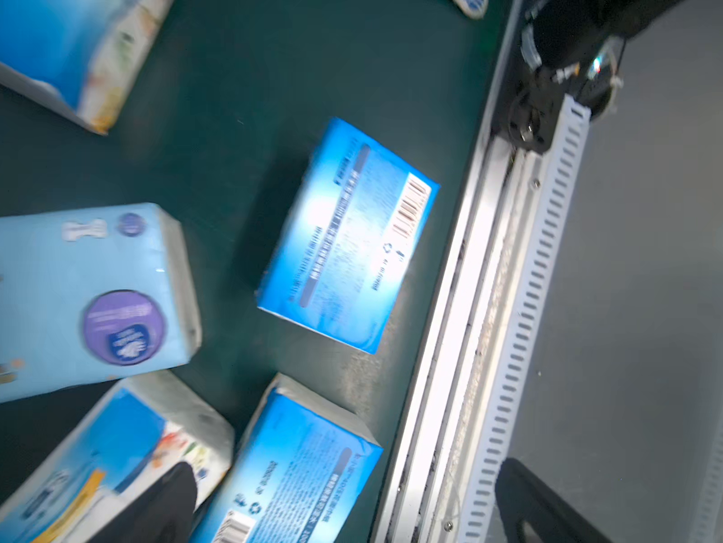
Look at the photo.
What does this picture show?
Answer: Several mostly blue packages lie on a dark green surface beside a long metal rail, with a grey area on the other side of the rail.
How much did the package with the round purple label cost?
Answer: I can't tell its price from the photo.
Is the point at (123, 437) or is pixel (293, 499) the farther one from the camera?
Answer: Pixel (293, 499).
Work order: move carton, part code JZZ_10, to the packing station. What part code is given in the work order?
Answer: The part code is JZZ_10.
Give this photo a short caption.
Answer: Blue packages beside a metal rail
